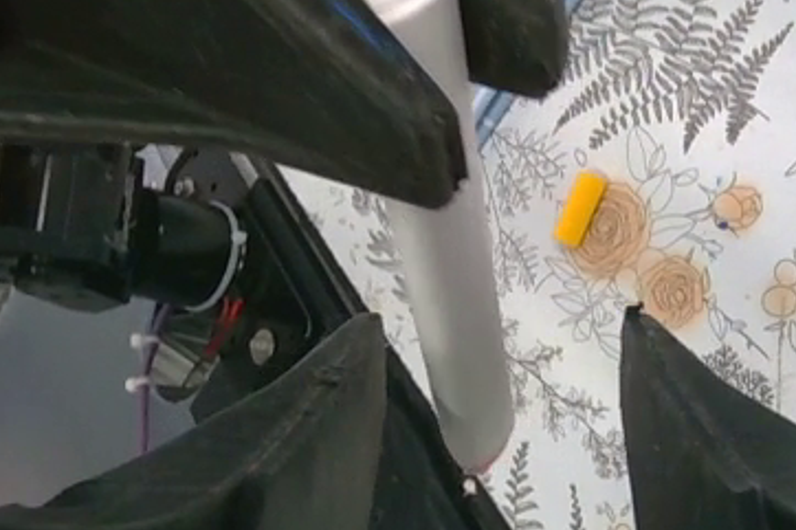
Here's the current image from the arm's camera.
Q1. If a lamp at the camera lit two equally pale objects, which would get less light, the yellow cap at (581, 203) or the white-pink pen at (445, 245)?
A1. the yellow cap

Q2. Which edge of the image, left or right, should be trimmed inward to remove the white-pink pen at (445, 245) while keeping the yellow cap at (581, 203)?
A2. left

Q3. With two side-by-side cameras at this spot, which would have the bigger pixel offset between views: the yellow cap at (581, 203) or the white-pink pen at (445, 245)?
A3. the white-pink pen

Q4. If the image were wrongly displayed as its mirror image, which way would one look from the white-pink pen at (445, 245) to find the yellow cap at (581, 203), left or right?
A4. left

